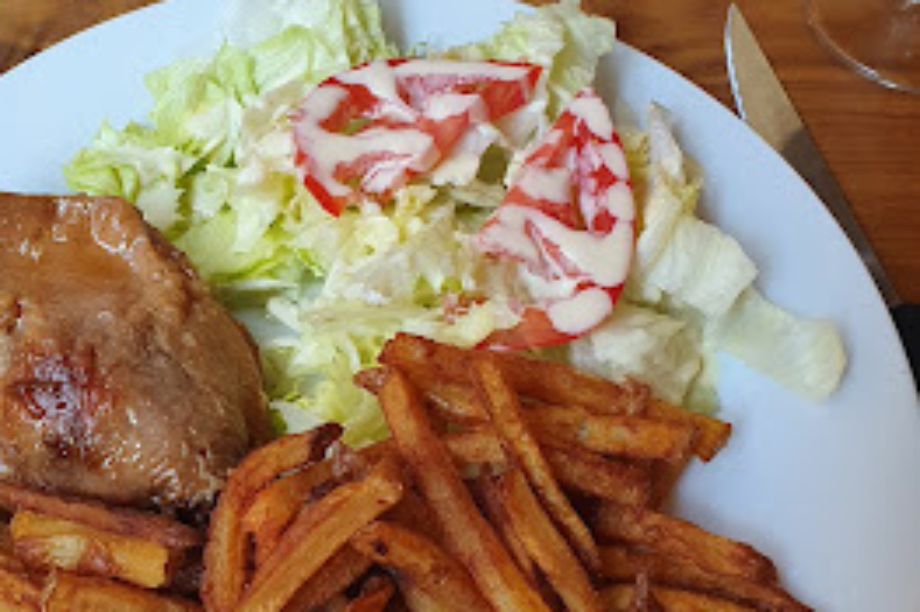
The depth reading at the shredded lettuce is 57cm.
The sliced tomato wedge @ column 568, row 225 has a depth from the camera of 56cm.
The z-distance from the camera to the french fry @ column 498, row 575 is 49cm.
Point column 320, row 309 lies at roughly 57cm from the camera.
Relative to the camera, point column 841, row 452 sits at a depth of 53cm.
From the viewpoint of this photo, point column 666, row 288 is 55cm away.
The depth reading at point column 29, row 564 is 51cm.
